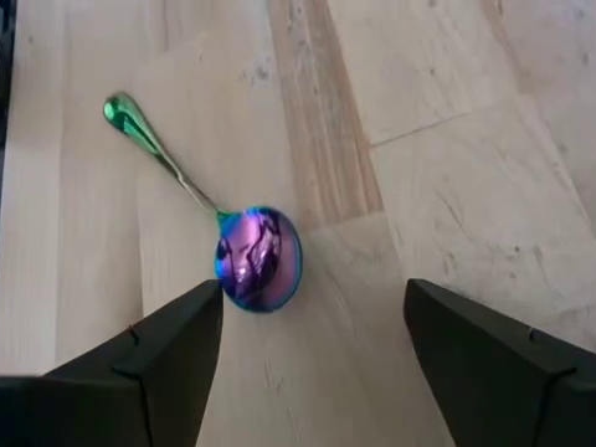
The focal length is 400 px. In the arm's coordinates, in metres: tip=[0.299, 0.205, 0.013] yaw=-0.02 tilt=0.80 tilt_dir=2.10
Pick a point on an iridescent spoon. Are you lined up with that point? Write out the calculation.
Iridescent spoon: at (257, 252)
Spot straight below the gripper: (327, 298)
Error right in the picture ≈ -0.013 m
Error up in the picture ≈ 0.011 m
Picture right, in the arm's axes = (cos(yaw), sin(yaw)) = (cos(-0.02), sin(-0.02)) = (1.000, -0.020)
Picture up, in the arm's axes = (-sin(yaw), cos(yaw)) = (0.020, 1.000)
Move = error right * picture right + error up * picture up = -0.013 * (1.000, -0.020) + 0.011 * (0.020, 1.000) = (-0.013, 0.011) m
Goal = tip + move = (0.299, 0.205) + (-0.013, 0.011) = (0.286, 0.216) m
Length of the move = sqrt((-0.013)^2 + 0.011^2) = 0.017 m
Lined up (within 0.02 m)? 0.017 < 0.02, so yes
